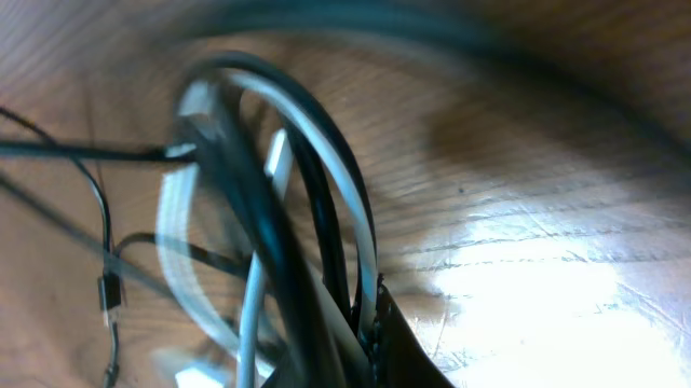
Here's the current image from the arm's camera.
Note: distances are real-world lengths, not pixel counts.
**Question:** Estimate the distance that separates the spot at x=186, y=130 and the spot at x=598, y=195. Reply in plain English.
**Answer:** Straight line: 19.9 centimetres.

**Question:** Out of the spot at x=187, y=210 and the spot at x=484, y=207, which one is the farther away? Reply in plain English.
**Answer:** The spot at x=187, y=210 is further away.

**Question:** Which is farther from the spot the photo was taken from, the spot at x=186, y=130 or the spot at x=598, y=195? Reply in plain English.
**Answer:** It's the spot at x=186, y=130.

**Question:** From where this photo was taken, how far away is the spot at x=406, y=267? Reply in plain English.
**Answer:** Maybe 15.4 centimetres.

